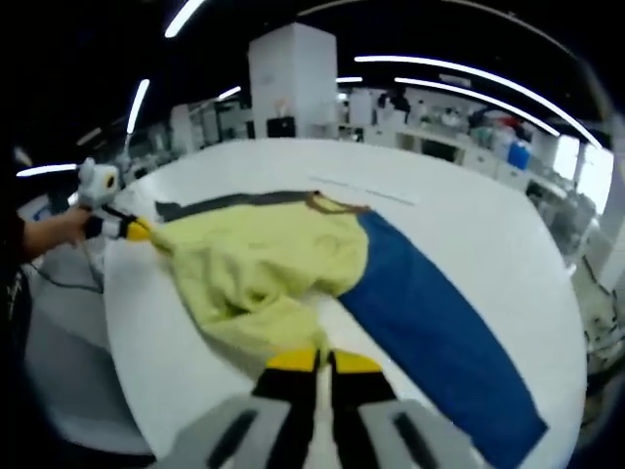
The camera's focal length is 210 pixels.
Which lies at a shorter distance from the camera: the surface at x=323, y=338 or the surface at x=189, y=103?
=> The surface at x=323, y=338 is closer.
What depth would a depth sensor at the camera report for the surface at x=397, y=99? No need to be exact.
=> Roughly 324 cm.
Find the depth of the surface at x=198, y=262. No need to be exact.
=> 20 cm or so.
Which of these is closer to the viewer: the surface at x=355, y=79 or the surface at x=469, y=128?
=> The closer one is the surface at x=469, y=128.
Depth to the surface at x=178, y=135, please. No need to be exact.
=> About 395 cm from the camera.
Between the surface at x=178, y=135 and the surface at x=355, y=79, how far is it? No need to be exact.
=> Roughly 524 cm.
